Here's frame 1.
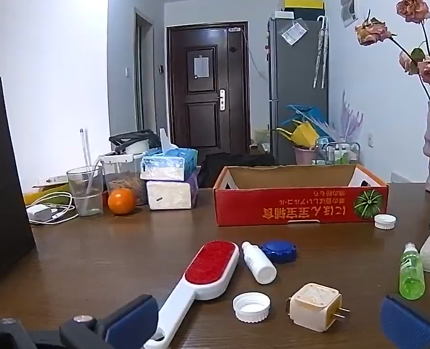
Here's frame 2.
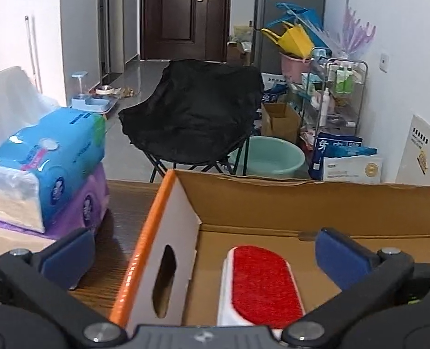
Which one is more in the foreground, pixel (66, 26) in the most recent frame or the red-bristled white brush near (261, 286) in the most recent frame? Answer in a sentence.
Between pixel (66, 26) in the most recent frame and the red-bristled white brush near (261, 286) in the most recent frame, the one that comes first in depth is the red-bristled white brush near (261, 286) in the most recent frame.
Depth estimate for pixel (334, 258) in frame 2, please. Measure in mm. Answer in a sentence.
The distance from the camera to pixel (334, 258) in frame 2 comes out to 120 millimeters.
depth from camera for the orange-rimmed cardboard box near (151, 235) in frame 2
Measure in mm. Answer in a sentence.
The estimated depth of the orange-rimmed cardboard box near (151, 235) in frame 2 from the camera is 249 millimeters.
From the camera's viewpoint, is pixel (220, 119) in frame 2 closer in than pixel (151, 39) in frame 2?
yes
